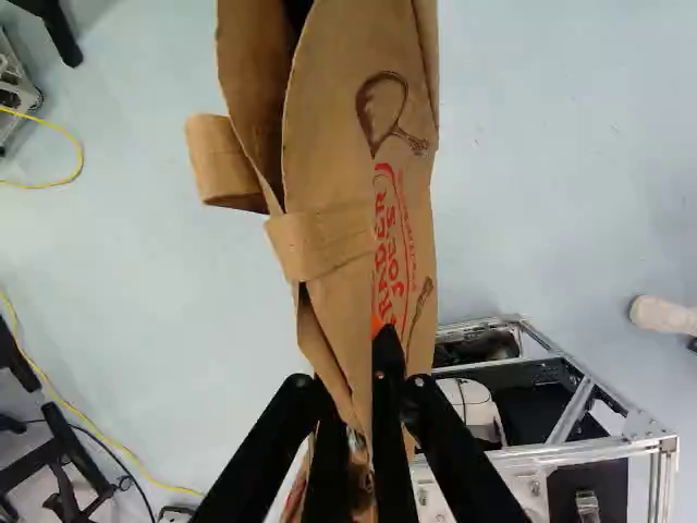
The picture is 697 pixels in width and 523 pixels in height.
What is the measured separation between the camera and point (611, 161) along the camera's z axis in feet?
2.510

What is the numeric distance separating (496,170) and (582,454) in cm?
74.6

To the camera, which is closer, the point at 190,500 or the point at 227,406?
the point at 227,406

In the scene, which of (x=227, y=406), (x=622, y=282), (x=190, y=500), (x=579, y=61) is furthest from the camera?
(x=190, y=500)

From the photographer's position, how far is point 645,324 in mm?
807

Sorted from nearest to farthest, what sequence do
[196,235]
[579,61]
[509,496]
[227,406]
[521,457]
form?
[509,496] < [521,457] < [579,61] < [196,235] < [227,406]

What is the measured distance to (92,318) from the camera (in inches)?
46.02

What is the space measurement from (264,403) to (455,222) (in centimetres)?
106.8

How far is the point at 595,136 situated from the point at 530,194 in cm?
24.1

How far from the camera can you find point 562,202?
800 mm

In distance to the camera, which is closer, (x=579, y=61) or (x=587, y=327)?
(x=579, y=61)

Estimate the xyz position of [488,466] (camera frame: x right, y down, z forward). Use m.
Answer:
(0.044, 0.067, 0.089)

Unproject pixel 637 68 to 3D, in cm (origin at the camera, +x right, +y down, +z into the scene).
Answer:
(81.3, -60.5, 71.0)

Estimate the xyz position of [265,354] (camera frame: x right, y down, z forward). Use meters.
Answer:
(-0.395, 0.336, 1.076)

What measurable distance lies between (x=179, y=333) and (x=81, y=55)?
1180 millimetres

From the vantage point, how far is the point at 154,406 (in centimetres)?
120.5

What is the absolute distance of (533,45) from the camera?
73.9cm

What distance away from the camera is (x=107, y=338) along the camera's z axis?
1.174 meters

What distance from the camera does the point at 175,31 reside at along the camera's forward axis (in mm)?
881

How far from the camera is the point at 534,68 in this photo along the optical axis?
74.9 centimetres

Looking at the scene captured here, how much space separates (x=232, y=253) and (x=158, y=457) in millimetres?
1135

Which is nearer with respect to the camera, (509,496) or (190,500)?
(509,496)

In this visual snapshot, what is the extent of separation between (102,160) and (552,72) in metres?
1.644
